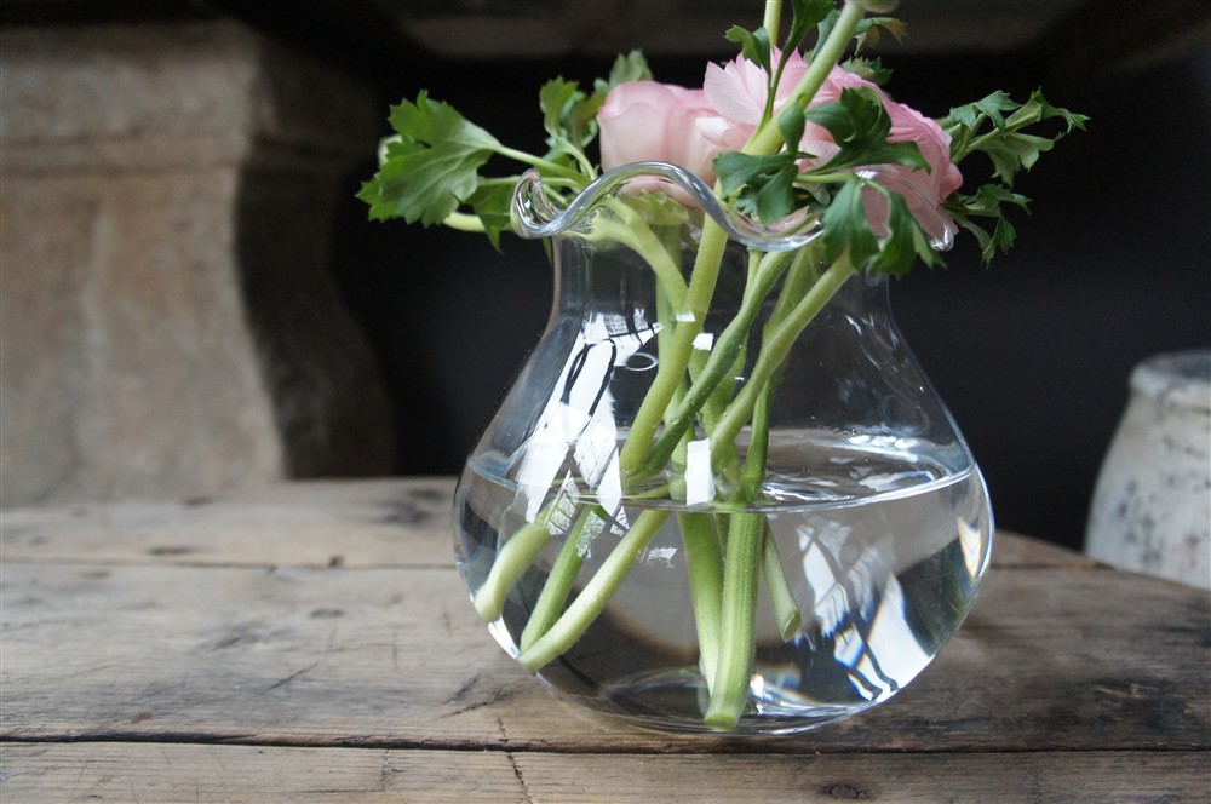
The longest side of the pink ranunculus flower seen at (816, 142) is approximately 3 in.
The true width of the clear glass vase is 5 in.
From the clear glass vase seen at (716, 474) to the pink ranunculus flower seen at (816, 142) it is 3 in.
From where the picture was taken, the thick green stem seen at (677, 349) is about 17 in away.
